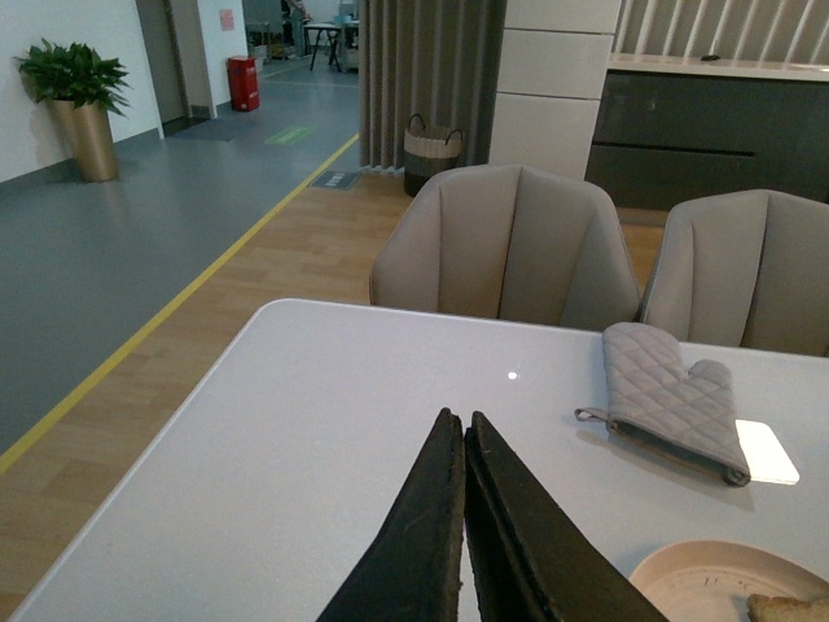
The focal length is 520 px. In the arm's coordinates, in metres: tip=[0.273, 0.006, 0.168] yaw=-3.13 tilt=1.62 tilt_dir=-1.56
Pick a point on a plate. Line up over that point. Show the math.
Plate: at (697, 579)
Going straight down, the gripper lands: below the image
Offset right in the image ~ 0.243 m
Offset up in the image ~ 0.204 m
Image right, in the arm's axes = (cos(yaw), sin(yaw)) = (cos(-3.13), sin(-3.13)) = (-1.000, -0.012)
Image up, in the arm's axes = (-sin(yaw), cos(yaw)) = (0.012, -1.000)
Move = offset right * image right + offset up * image up = 0.243 * (-1.000, -0.012) + 0.204 * (0.012, -1.000) = (-0.241, -0.207) m
Goal = tip + move = (0.273, 0.006) + (-0.241, -0.207) = (0.032, -0.201) m
Distance to move = sqrt((-0.241)**2 + (-0.207)**2) = 0.318 m
Lined up to begin with (within 0.02 m)? 0.318 >= 0.02, so no
